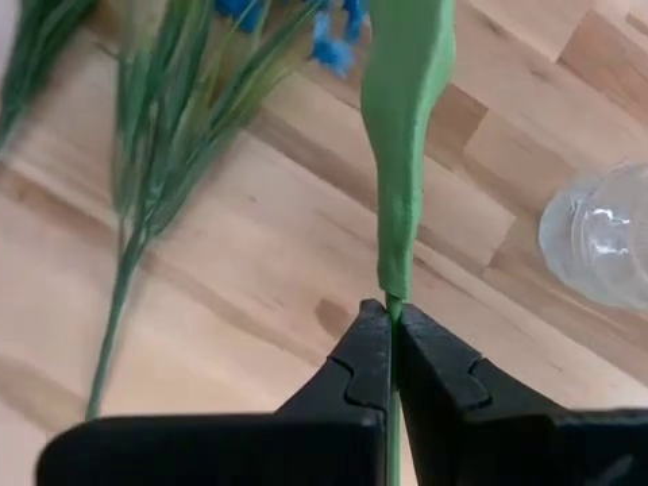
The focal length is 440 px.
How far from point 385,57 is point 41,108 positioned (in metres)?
0.24

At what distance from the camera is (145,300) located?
0.26m

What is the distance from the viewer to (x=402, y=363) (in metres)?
0.09

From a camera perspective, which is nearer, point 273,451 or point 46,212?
point 273,451

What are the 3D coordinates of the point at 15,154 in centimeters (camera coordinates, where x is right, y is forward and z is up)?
(-17.3, 25.7, 5.0)

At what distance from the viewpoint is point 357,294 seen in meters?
0.26

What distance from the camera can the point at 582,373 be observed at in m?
0.26

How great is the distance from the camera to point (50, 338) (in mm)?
262

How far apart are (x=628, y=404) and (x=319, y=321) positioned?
0.20 m

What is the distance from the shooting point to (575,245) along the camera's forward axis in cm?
21.6

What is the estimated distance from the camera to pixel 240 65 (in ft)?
0.80

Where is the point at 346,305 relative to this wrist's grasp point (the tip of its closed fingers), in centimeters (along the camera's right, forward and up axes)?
(-0.5, 14.9, -1.8)

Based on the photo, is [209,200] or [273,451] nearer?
[273,451]

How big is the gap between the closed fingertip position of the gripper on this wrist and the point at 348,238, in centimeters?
14.9

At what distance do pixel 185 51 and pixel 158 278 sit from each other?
0.13 metres

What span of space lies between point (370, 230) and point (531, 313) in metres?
0.11

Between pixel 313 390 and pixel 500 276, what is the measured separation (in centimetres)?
21.9

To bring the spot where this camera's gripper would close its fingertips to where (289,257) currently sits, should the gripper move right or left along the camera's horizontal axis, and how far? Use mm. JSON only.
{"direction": "left", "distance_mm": 39}

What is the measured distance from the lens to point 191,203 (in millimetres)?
256

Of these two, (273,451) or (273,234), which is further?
(273,234)

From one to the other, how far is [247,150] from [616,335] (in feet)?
0.82

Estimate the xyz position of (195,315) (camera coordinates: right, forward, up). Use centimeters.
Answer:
(-7.4, 26.0, -4.2)

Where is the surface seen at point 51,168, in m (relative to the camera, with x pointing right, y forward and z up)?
(-0.153, 0.257, 0.042)

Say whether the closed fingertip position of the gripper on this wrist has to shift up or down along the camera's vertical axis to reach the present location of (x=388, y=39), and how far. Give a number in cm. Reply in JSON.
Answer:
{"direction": "up", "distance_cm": 6.3}

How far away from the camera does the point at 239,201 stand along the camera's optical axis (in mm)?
255
